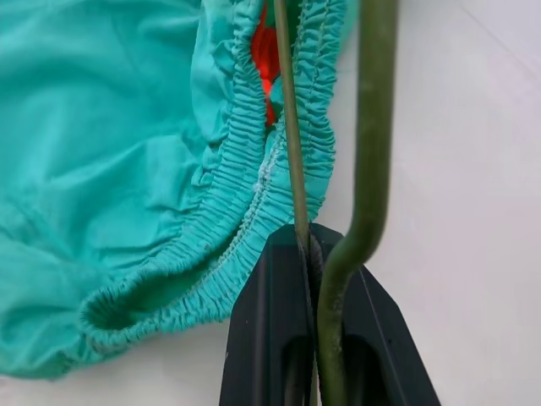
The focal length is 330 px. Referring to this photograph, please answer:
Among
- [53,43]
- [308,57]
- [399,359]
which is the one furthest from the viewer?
[53,43]

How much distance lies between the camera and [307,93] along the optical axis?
10.3 centimetres

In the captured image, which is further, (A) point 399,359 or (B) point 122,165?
(B) point 122,165

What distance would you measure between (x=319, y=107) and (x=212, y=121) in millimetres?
42

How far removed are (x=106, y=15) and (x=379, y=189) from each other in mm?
151

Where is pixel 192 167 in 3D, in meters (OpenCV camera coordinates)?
(-0.028, -0.014, 0.124)

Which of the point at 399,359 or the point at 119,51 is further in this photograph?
the point at 119,51

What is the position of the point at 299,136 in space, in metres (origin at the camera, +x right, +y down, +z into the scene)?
(0.009, -0.019, 0.095)

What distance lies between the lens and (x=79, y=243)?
11.9cm

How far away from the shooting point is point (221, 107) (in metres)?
0.123

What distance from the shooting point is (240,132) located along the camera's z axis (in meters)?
0.118

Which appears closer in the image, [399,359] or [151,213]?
[399,359]

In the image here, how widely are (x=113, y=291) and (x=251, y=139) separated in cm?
6.6

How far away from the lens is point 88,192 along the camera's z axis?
0.402 ft

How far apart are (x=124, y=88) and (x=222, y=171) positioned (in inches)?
2.42

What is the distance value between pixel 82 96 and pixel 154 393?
116mm

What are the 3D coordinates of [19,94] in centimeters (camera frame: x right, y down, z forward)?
(-10.2, -4.5, 13.5)

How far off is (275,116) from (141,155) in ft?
0.175

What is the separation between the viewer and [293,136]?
94mm

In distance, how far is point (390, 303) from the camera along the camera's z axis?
0.066 m

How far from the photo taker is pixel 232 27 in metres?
0.118

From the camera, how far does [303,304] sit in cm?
6.3

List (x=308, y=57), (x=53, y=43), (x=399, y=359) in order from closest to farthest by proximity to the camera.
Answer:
(x=399, y=359), (x=308, y=57), (x=53, y=43)
